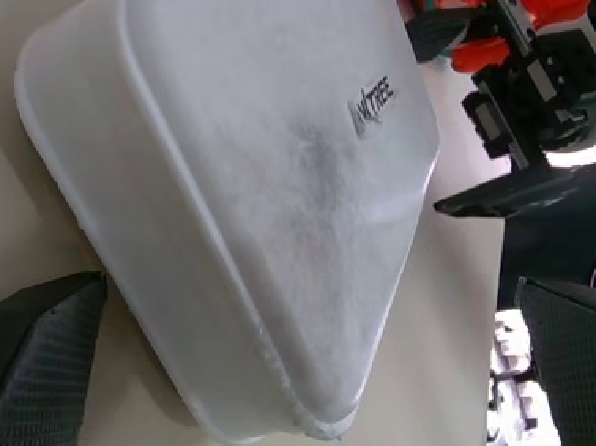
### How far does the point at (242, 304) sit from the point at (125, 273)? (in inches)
My estimate is 0.8 inches.

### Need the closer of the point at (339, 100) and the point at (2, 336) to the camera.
It's the point at (2, 336).

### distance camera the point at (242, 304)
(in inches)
I'd say 3.5 inches.

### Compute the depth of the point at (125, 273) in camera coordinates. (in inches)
Depth: 3.7 inches.

